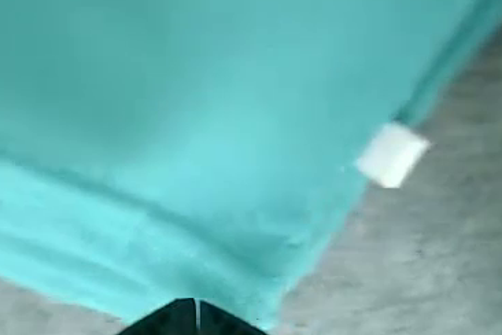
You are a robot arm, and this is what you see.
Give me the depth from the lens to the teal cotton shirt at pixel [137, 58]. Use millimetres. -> 149 millimetres
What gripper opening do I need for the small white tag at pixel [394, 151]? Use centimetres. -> 1.4 centimetres
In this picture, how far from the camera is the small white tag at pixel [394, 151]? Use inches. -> 6.5 inches
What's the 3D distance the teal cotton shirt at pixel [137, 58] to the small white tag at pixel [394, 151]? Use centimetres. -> 7.1 centimetres
